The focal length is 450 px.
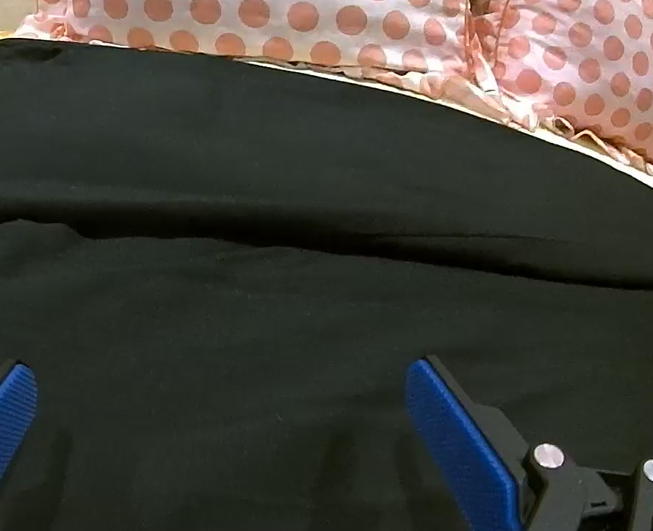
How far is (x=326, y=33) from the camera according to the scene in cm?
37.1

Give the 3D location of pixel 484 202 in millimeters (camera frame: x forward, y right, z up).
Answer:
(235, 88, 33)

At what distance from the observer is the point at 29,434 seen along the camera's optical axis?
0.107m

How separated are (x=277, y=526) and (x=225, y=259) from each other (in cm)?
10.8

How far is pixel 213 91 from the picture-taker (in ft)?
0.952

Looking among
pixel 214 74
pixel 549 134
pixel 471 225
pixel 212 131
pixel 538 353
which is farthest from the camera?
pixel 549 134

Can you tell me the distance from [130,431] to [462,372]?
12.3cm

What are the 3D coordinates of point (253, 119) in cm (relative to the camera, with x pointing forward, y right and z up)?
(26.7, -4.3, 9.1)

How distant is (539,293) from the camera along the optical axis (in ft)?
0.710

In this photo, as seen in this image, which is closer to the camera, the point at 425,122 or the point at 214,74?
the point at 425,122

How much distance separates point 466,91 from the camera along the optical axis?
0.392m

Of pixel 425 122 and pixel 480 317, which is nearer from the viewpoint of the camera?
pixel 480 317

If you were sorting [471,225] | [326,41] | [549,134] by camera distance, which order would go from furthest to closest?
1. [549,134]
2. [326,41]
3. [471,225]

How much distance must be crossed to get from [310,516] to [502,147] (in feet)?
0.847

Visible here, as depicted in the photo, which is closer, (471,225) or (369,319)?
(369,319)

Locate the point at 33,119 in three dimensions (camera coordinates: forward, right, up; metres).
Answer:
(0.217, -0.171, 0.088)

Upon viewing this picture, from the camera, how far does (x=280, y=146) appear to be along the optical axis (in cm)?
23.9

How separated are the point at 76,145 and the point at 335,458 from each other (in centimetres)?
18.9

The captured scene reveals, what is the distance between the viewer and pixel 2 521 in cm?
8.4

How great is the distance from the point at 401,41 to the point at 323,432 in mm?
367

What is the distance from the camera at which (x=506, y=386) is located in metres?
0.170

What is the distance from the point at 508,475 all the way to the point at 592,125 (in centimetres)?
49.7

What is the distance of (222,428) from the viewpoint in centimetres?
12.9
